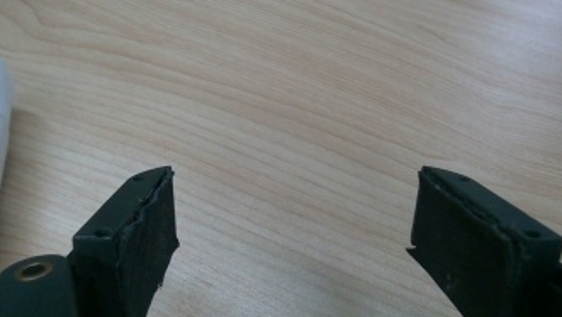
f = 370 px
Question: Range to pixel (50, 12)? Round it. Spell it out.
Answer: twenty centimetres

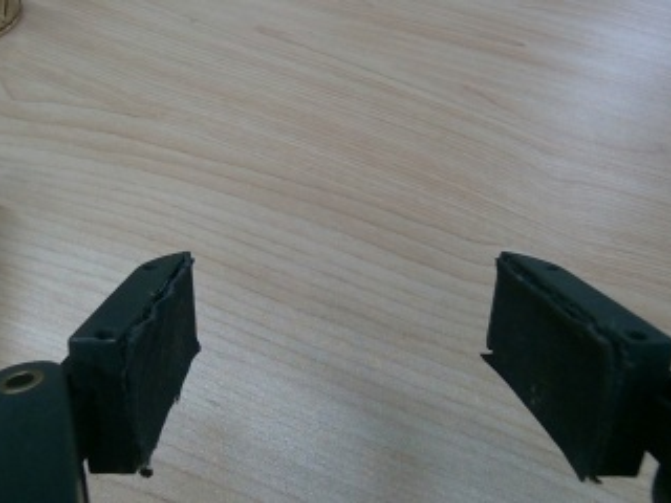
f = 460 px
Question: Range to pixel (212, 254)? Round it. Spell it out.
Answer: sixteen centimetres

